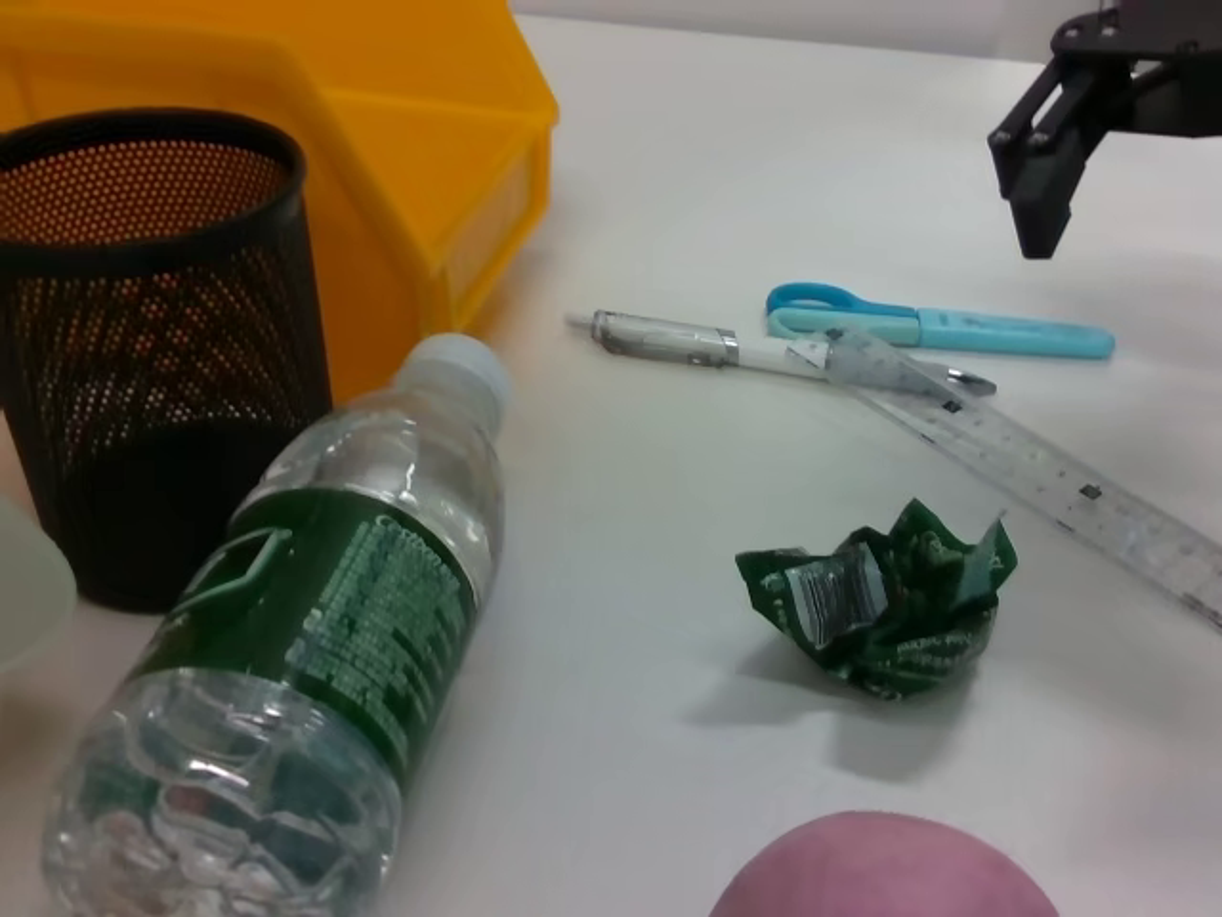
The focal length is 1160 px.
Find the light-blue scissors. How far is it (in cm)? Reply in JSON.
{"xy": [955, 327], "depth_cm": 42.1}
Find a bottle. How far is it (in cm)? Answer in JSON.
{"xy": [323, 631], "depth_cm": 21.7}
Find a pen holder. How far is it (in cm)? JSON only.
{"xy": [153, 344], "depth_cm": 25.9}
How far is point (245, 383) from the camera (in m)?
0.28
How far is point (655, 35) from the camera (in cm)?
73.0
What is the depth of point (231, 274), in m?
0.26
